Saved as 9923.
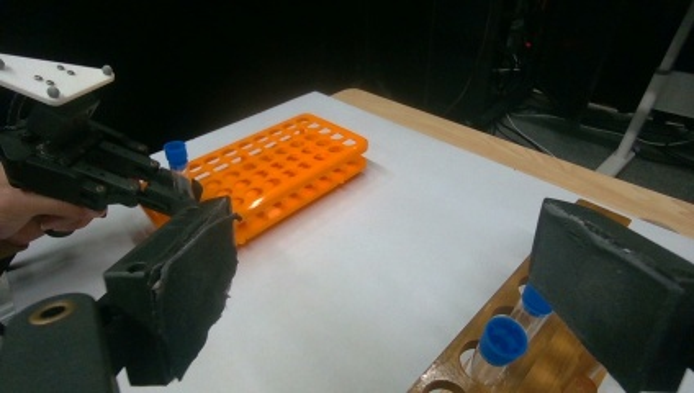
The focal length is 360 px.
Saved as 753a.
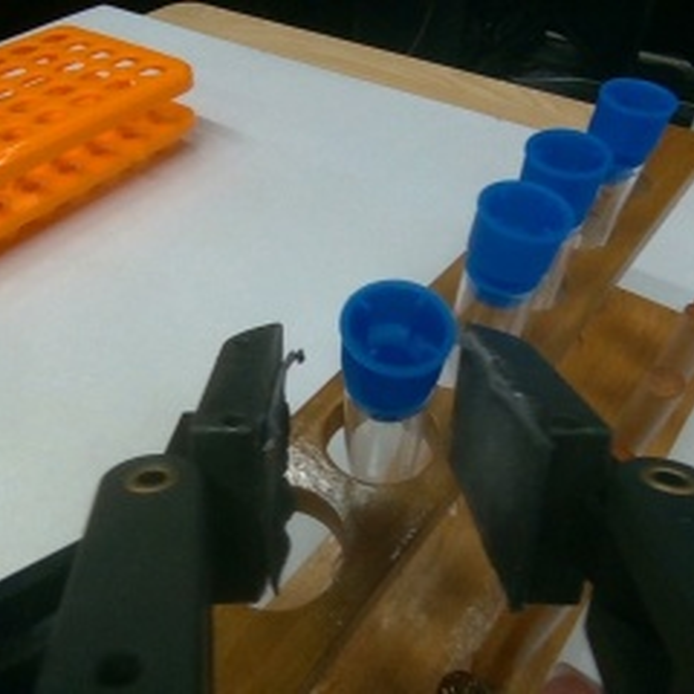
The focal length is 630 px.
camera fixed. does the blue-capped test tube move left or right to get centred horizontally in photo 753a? Left
